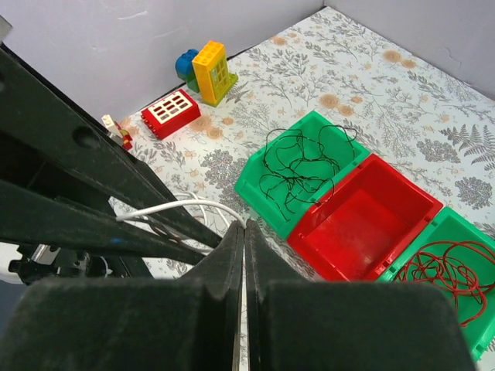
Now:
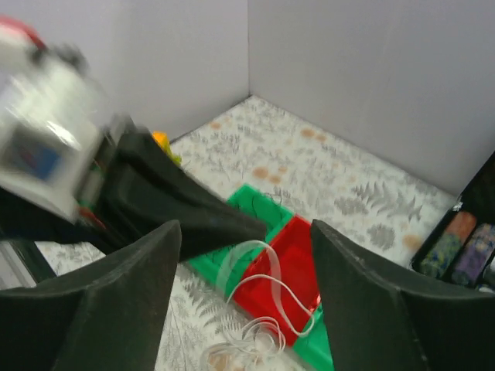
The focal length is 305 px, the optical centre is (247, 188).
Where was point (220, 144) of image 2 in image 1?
[283, 64]
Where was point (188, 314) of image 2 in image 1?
hidden
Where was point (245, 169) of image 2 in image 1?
[311, 96]
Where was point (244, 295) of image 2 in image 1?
[300, 240]
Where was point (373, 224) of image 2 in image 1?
[465, 177]
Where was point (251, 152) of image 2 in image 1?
[320, 76]
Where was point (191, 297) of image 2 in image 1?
hidden
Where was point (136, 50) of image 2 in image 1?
out of view
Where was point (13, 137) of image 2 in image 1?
moved
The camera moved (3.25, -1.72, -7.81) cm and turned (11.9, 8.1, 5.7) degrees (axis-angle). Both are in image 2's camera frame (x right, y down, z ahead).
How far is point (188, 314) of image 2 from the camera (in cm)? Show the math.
In image 1: hidden, so can't triangulate
Estimated depth ≈ 51.8 cm
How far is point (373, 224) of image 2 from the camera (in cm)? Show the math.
In image 1: (465, 177)
Lens distortion: small
Without the rotation = (465, 177) rotated by (-11.9, -8.1, -5.7) degrees = (408, 221)
Parallax in x = 408 − 373 = 35 px
Pixels from centre = 408 − 247 = 161 px
Depth = (focal length × move right − pixels from centre × move ahead) ÷ parallax = (305 × 3.25 − 161 × (-7.81)) ÷ 35 = (991.25 − (-1257.41)) ÷ 35 = 2248.66 ÷ 35 = 64.2 cm
